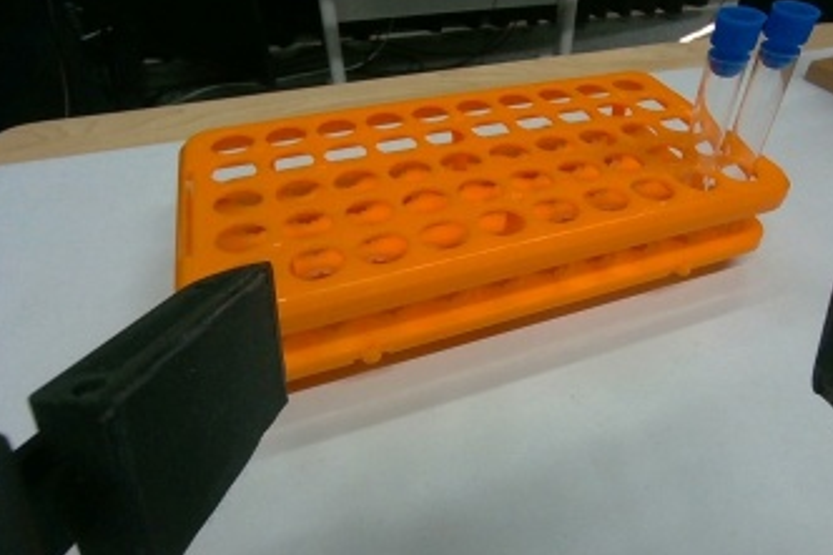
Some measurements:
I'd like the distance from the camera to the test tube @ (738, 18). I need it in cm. 18.3 cm.
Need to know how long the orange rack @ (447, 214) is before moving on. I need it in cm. 24.1 cm.
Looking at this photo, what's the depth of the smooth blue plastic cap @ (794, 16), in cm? 18.8 cm.
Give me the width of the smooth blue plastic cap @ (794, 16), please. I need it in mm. 15 mm.
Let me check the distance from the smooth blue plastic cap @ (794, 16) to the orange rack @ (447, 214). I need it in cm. 14.1 cm.
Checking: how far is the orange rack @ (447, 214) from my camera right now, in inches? 8.1 in.
